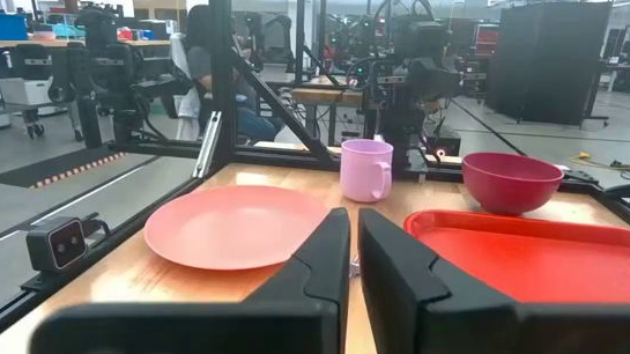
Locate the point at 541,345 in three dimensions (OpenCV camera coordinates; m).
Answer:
(0.022, 0.016, 0.036)

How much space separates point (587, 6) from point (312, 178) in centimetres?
549.0

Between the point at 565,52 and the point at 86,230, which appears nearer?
the point at 86,230

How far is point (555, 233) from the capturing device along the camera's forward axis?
523 millimetres

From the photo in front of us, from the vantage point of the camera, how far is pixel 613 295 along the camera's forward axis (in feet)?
1.32

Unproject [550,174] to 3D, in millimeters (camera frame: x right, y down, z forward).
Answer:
(390, -5, 607)

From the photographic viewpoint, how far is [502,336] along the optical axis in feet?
0.14

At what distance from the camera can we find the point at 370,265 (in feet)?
0.30

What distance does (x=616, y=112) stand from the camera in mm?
4924

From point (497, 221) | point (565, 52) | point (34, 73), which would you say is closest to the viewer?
point (497, 221)

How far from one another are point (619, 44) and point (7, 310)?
21.095 feet

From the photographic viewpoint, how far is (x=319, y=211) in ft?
1.84

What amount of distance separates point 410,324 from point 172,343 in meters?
0.05

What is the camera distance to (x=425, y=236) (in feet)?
1.71

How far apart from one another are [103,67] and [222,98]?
1.024 ft

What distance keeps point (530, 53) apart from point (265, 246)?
5.54m

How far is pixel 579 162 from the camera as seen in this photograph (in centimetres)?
352.9

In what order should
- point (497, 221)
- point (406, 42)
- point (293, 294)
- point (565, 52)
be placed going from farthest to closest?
point (565, 52) > point (406, 42) > point (497, 221) > point (293, 294)

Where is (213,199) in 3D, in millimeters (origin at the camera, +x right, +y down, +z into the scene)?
(-162, 36, 598)

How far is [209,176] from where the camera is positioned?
76.2cm

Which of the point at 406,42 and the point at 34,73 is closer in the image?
the point at 406,42

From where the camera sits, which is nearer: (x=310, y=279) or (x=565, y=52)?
(x=310, y=279)

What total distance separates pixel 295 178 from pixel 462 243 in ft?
1.13
